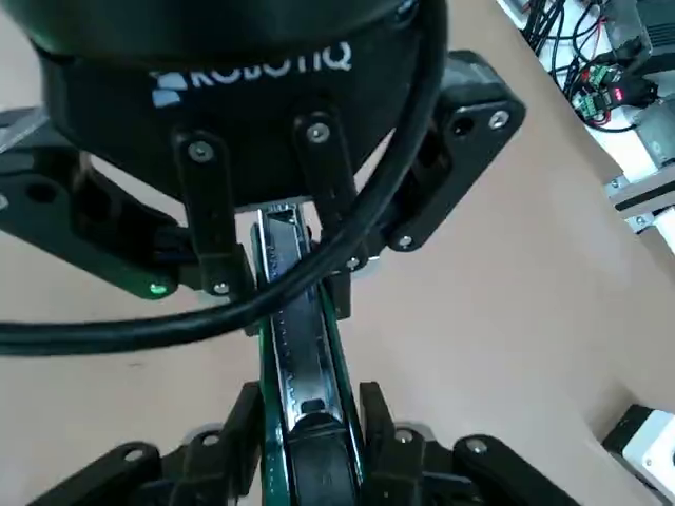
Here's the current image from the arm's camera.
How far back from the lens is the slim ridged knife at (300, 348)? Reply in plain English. Seen from the camera, the slim ridged knife at (300, 348) lies at a depth of 139 mm.
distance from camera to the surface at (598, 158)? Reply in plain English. The estimated depth of the surface at (598, 158) from the camera is 573 mm.
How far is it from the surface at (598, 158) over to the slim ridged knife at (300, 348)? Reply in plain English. Straight-line distance, the surface at (598, 158) to the slim ridged knife at (300, 348): 601 mm.
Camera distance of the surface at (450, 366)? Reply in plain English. The surface at (450, 366) is at a depth of 516 mm.
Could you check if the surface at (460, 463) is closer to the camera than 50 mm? no
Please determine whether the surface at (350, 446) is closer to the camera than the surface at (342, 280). yes
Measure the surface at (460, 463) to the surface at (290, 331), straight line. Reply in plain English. The real-world distance between the surface at (460, 463) and the surface at (290, 331) is approximately 68 mm.
